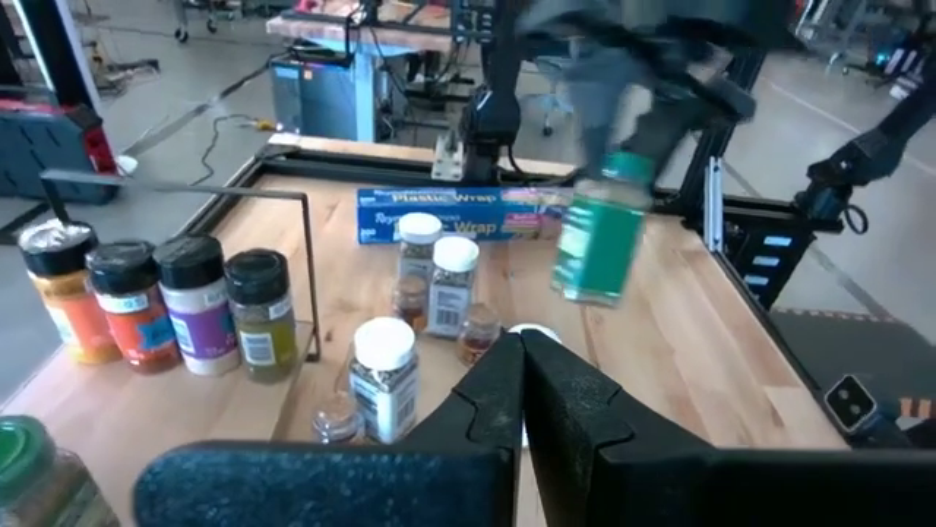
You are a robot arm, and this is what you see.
[request] In comparison to the green cap at pixel x=27, y=447, how is the orange jar at pixel x=56, y=242 placed relative to the camera: closer or farther?
[reply] farther
[request] What 3D move in camera directions (left/right, up/down, forward/back) takes the green-capped spice jar at pixel x=50, y=495 to the position of the green cap at pixel x=27, y=447?
[reply] 4 millimetres to the left, 26 millimetres up, 8 millimetres back
[request] what's the camera-frame offset from the orange jar at pixel x=56, y=242 to the purple-labelled jar at pixel x=190, y=255 (left/right, up/down, forward/back)?
[reply] 93 millimetres to the right, 9 millimetres down, 5 millimetres forward
